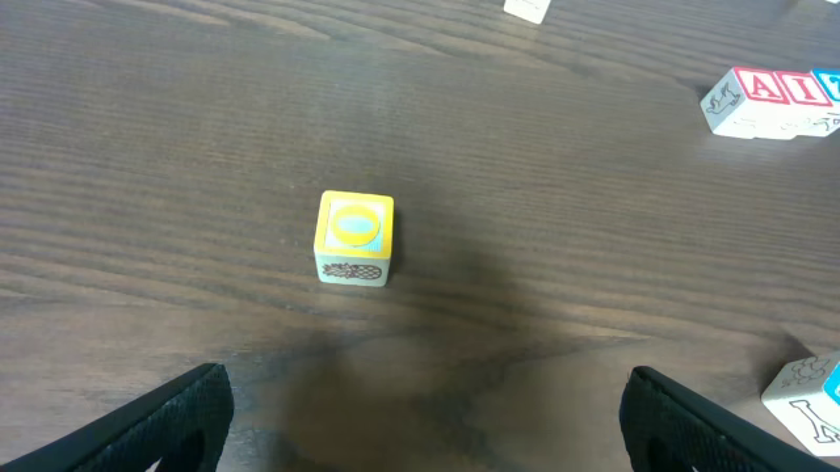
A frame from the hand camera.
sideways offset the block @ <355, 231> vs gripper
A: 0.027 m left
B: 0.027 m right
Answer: A
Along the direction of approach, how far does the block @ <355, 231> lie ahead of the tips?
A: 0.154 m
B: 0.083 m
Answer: B
